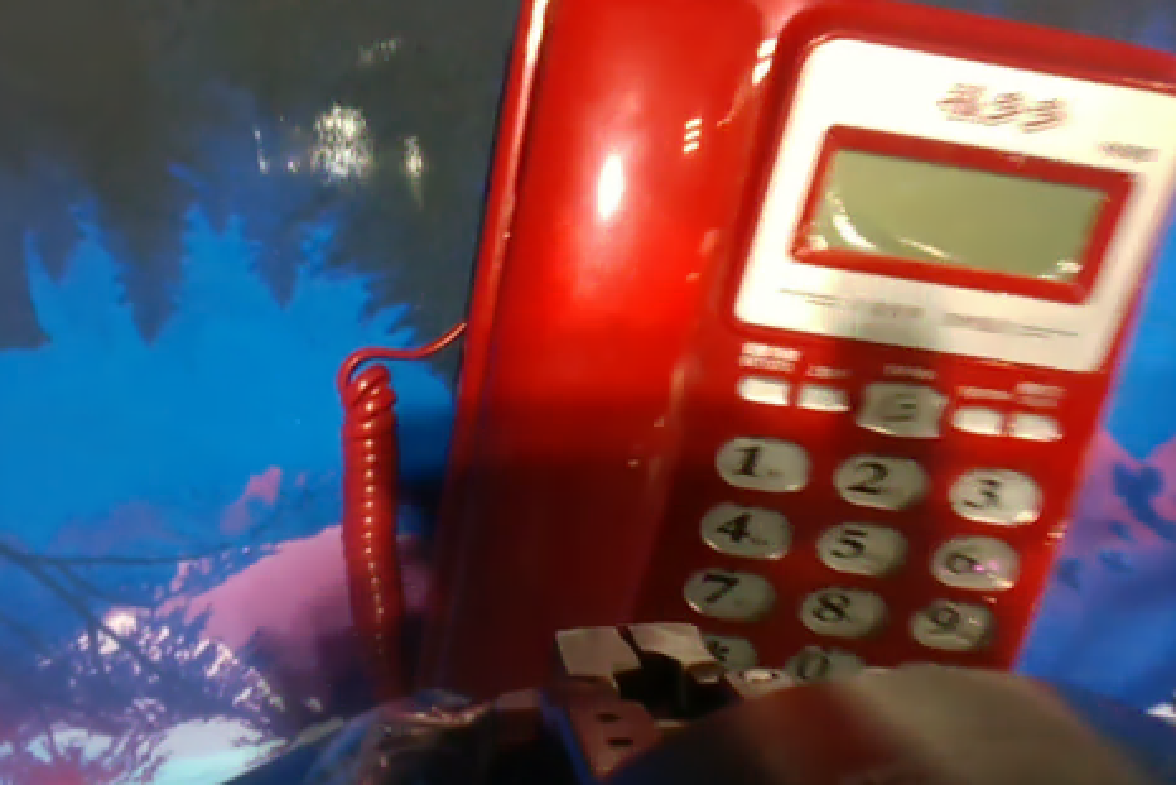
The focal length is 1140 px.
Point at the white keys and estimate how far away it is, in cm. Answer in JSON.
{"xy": [859, 546], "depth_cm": 29.7}
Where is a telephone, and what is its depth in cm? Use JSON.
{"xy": [816, 372], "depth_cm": 28.4}
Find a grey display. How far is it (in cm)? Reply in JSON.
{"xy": [960, 208], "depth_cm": 27.1}
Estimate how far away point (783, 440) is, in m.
0.290
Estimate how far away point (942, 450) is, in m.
0.290
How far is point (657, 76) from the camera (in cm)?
26.2
